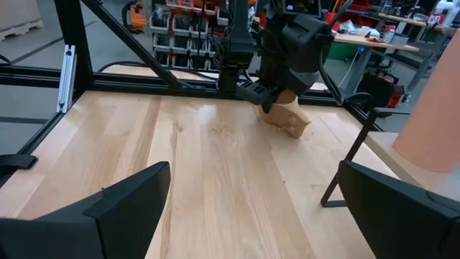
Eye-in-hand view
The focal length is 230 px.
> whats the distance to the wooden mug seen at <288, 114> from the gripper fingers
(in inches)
Close to 17.2 inches.
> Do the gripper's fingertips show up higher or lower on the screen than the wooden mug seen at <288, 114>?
In the frame, the gripper's fingertips appear lower than the wooden mug seen at <288, 114>.
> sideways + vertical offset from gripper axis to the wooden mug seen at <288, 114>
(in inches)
Shift 4.7 inches right and 3.8 inches down.
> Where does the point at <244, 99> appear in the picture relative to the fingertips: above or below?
The point at <244, 99> appears above the fingertips in the picture.
